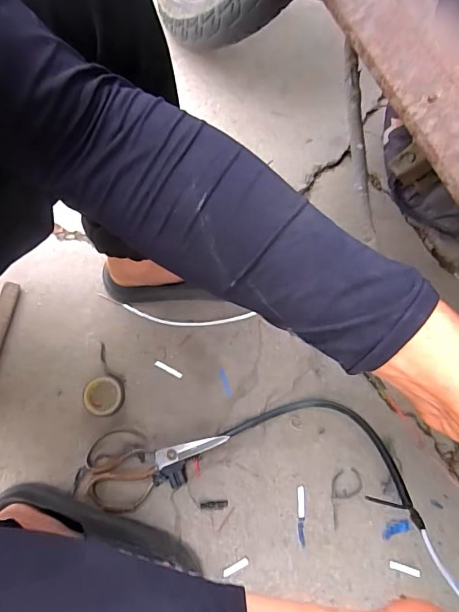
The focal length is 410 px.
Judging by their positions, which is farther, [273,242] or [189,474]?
[189,474]

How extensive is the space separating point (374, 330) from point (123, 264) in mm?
421

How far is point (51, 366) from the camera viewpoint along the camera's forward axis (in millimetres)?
623

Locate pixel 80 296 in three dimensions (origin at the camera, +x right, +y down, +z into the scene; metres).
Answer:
(-0.241, -0.016, 0.656)

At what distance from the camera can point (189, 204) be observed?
211 mm

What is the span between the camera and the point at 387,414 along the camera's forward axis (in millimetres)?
596

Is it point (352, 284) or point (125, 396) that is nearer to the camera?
point (352, 284)

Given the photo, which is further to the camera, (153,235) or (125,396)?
(125,396)

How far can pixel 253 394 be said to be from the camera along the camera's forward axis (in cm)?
60.3

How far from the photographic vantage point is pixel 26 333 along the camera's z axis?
634mm

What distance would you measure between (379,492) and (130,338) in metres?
0.424

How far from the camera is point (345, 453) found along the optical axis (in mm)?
579

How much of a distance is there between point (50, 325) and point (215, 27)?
55.8 centimetres

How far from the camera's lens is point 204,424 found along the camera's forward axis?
0.592 metres

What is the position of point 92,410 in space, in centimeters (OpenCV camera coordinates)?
(-20.3, 15.4, 60.2)

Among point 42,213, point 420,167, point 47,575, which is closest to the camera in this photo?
point 47,575

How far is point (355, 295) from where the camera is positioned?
0.656ft

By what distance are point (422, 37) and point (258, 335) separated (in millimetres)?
470

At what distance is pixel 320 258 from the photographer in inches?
8.14

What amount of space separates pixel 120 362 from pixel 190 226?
45.2cm

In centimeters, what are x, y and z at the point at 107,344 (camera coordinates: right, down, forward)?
(-18.9, 5.9, 63.1)

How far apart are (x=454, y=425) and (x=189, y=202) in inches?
6.81

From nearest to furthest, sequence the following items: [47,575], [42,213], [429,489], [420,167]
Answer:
[47,575]
[42,213]
[420,167]
[429,489]
